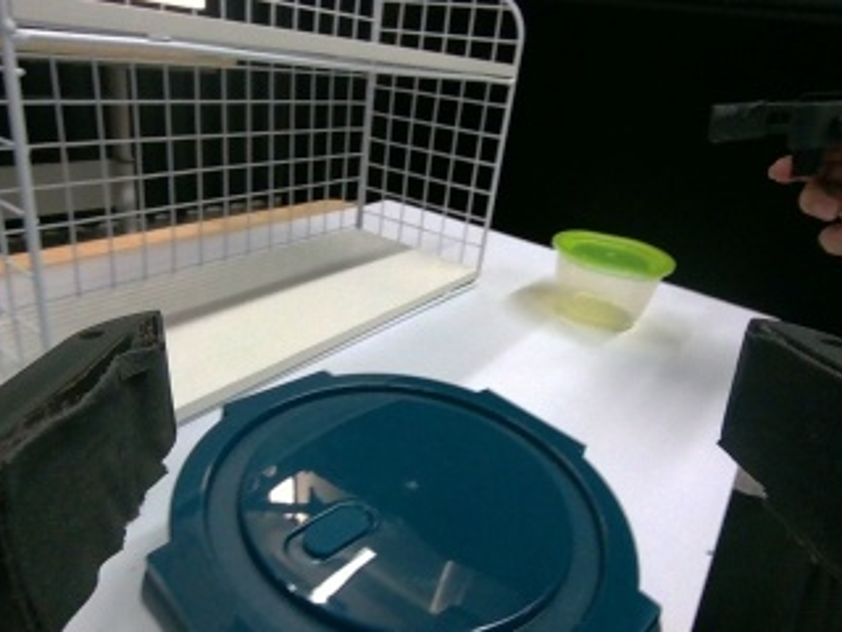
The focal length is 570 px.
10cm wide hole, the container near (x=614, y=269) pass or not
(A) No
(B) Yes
B
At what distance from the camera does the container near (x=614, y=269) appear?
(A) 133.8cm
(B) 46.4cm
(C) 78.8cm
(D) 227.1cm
B
